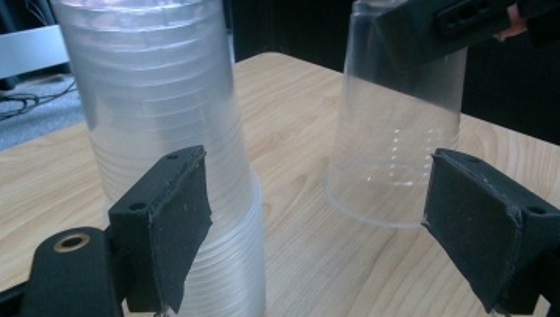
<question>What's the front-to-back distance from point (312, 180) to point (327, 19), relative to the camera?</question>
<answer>About 107.0 centimeters.</answer>
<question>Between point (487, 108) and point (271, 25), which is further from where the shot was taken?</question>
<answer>Point (271, 25).</answer>
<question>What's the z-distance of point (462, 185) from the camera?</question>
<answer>About 8.5 centimeters.</answer>
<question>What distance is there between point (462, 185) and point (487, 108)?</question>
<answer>About 121.4 centimeters.</answer>
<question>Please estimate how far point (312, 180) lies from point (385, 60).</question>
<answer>About 18.7 centimeters.</answer>
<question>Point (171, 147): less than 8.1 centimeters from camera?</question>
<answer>No.</answer>
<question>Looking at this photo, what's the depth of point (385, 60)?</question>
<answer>About 13.4 centimeters.</answer>
